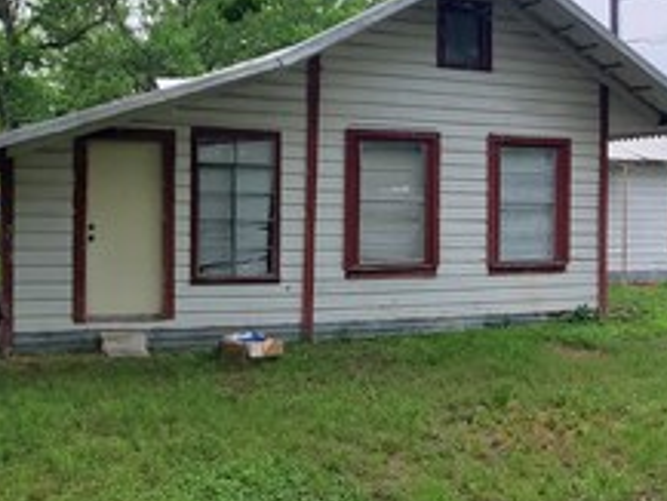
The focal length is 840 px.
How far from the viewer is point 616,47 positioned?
9.10 m

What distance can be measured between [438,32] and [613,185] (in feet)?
23.1

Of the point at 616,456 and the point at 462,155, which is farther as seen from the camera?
the point at 462,155

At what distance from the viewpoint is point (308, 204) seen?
869 cm

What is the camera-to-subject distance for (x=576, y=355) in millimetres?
8158

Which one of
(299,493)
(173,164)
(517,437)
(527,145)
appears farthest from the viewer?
(527,145)

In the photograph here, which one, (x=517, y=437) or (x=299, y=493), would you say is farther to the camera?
(x=517, y=437)

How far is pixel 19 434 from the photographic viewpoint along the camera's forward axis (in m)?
5.52

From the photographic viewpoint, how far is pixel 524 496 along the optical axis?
179 inches

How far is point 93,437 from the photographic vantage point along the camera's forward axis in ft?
17.9

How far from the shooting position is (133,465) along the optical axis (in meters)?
4.93

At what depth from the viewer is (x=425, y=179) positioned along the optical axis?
364 inches

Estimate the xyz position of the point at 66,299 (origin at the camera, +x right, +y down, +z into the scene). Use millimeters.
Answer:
(-2578, 466, 8067)

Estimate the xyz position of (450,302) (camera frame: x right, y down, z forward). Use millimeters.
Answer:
(1307, 574, 9486)

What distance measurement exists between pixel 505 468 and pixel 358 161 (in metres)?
4.55

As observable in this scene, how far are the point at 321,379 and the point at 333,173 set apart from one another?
2554mm

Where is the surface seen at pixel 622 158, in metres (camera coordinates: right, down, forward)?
(4.98, -1.61, 14.58)

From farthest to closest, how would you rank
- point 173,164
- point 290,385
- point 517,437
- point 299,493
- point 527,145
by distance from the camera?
point 527,145
point 173,164
point 290,385
point 517,437
point 299,493

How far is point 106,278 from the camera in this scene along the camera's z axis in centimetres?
824

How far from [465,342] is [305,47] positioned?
3370 mm

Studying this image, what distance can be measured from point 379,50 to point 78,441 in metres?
5.25

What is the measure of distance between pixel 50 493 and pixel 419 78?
6.03 meters

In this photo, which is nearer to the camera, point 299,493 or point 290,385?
point 299,493
